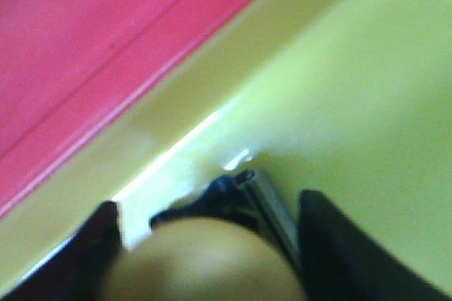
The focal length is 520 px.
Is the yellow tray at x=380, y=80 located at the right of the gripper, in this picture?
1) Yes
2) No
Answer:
1
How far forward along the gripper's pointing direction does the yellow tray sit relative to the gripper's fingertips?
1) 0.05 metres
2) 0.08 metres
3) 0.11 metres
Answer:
1
